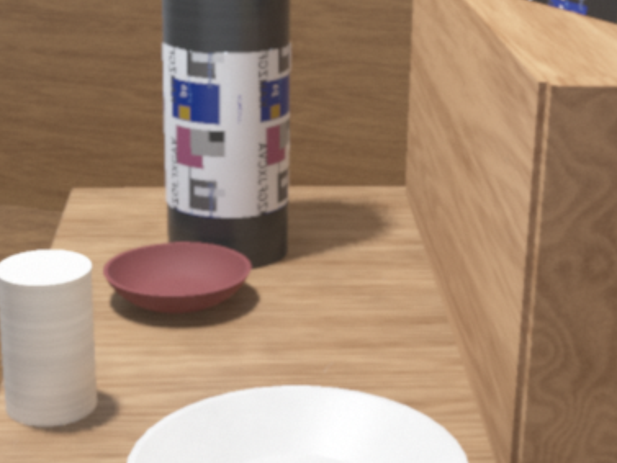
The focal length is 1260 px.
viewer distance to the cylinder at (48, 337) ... 66 centimetres
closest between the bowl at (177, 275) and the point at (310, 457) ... The point at (310, 457)
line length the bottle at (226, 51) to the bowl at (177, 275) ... 16 centimetres
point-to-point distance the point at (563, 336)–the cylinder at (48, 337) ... 26 centimetres
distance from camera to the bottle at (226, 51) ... 83 centimetres
